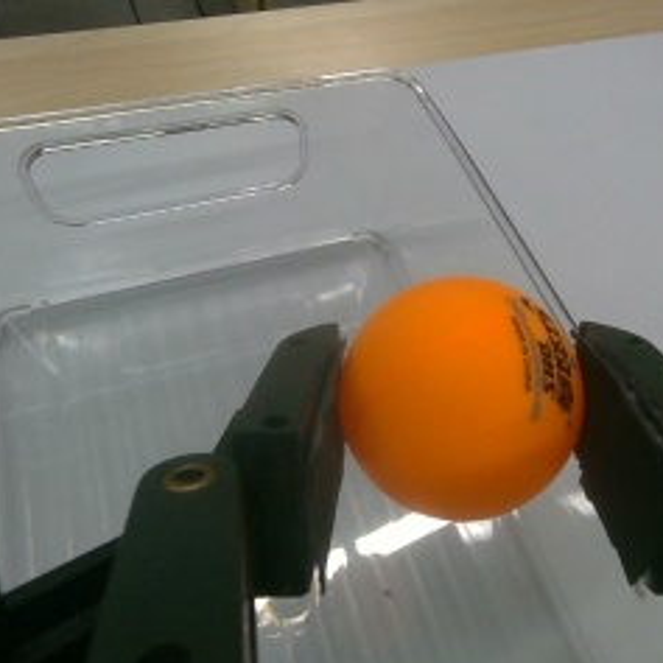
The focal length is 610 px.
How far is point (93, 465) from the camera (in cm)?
19.5
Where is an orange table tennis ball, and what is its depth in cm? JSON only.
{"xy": [460, 384], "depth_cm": 7.4}
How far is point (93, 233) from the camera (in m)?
0.21
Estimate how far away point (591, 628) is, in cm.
18.5
